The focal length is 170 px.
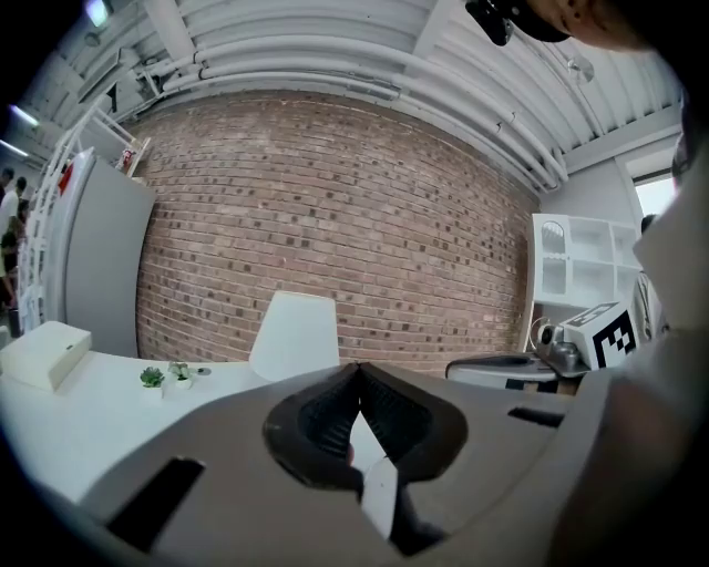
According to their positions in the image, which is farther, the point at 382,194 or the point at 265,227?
the point at 382,194

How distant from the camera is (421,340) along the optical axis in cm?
94.7

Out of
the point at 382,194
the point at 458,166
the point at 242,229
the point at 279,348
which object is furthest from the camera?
the point at 458,166

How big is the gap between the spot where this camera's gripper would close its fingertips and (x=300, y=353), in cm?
24.8

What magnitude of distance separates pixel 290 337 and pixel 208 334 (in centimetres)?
84.7

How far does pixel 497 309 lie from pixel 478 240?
56.5 cm

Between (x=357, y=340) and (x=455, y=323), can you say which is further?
(x=455, y=323)

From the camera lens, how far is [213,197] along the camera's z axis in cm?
75.2

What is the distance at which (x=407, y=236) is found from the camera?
94.1cm

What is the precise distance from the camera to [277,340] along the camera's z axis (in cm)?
30.5

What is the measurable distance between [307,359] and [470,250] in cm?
120.5

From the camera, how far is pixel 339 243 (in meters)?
0.873

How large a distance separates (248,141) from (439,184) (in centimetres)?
131.8

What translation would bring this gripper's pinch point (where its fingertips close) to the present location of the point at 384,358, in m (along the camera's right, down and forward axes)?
(0.159, 0.387, 0.797)

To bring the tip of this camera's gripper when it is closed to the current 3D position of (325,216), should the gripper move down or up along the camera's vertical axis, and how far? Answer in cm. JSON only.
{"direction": "up", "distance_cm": 40.9}

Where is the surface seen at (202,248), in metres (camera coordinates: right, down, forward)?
(-0.872, -0.190, 0.742)

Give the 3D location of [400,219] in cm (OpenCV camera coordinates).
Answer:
(26.3, -36.8, 93.7)

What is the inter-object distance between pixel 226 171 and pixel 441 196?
140.1 centimetres

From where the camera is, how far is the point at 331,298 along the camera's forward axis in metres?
0.861

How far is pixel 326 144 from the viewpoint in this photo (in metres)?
0.870

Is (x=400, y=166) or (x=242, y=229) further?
(x=400, y=166)

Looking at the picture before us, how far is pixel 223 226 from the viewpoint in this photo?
0.766 m

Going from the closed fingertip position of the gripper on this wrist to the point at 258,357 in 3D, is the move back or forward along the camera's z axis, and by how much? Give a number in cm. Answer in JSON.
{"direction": "forward", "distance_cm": 19.2}

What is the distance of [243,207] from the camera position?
786mm

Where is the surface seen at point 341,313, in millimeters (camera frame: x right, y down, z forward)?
(-75, 169, 869)

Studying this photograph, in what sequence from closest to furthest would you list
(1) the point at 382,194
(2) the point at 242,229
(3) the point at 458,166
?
(2) the point at 242,229
(1) the point at 382,194
(3) the point at 458,166

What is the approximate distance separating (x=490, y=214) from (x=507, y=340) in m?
1.077
